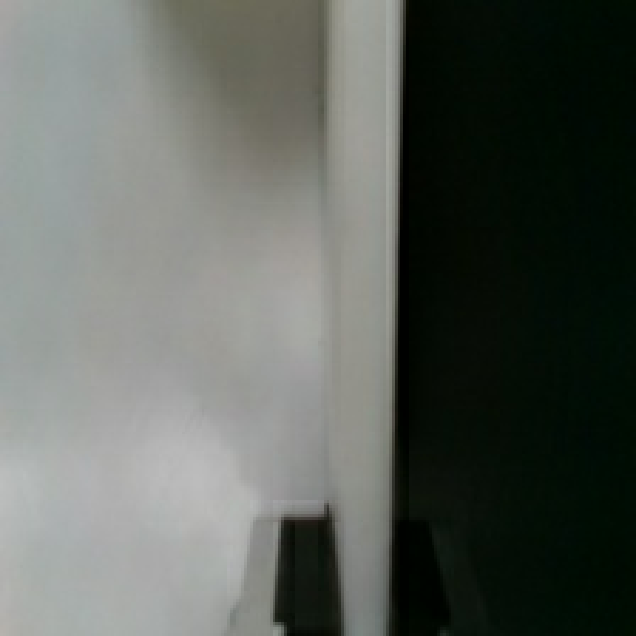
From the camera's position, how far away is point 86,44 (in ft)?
0.201

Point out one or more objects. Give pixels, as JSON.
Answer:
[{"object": "white panel", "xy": [143, 285]}, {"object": "leg", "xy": [362, 285]}]

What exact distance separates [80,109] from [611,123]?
0.094 m

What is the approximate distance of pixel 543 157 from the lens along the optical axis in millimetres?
87

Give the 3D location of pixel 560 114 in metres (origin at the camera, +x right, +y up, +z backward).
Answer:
(0.046, 0.021, -0.086)

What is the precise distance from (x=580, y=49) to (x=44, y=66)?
0.294 ft

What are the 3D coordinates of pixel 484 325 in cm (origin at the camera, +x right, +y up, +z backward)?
(3.2, -0.1, -8.9)

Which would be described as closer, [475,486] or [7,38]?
[7,38]

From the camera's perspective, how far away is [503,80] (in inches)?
3.30

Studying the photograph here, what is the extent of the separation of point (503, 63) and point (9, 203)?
8.2 centimetres

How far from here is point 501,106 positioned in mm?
85

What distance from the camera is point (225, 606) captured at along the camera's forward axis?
3.07 inches

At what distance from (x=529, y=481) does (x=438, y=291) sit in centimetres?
2.6

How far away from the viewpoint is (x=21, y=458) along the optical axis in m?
0.070

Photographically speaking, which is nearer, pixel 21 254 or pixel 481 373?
pixel 21 254

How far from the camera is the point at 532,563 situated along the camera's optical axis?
0.284ft

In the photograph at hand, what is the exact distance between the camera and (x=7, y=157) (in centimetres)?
6.3
